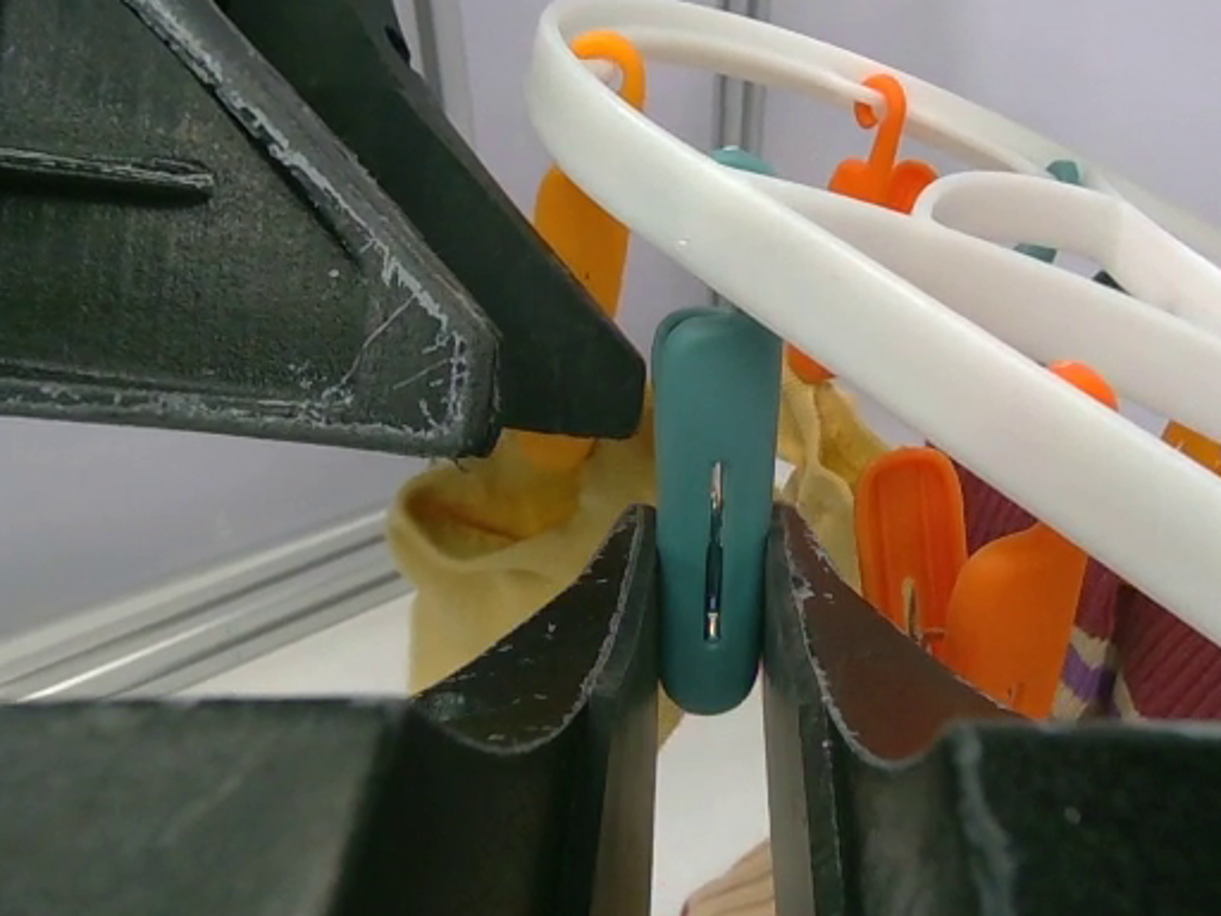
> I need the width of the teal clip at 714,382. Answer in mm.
approx. 14 mm
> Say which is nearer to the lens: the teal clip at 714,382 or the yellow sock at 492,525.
the teal clip
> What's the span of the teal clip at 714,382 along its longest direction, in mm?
approx. 52 mm
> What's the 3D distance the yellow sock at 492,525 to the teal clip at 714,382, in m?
approx. 0.060 m
